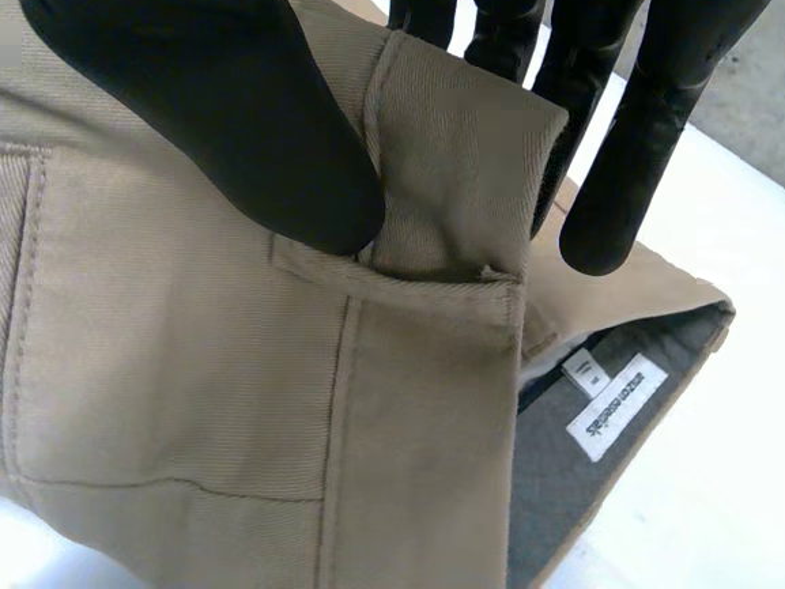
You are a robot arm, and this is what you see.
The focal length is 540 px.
The small label at x=603, y=419 is approximately 16 millimetres in width.
The small label at x=603, y=419 appears at a camera distance of 226 millimetres.
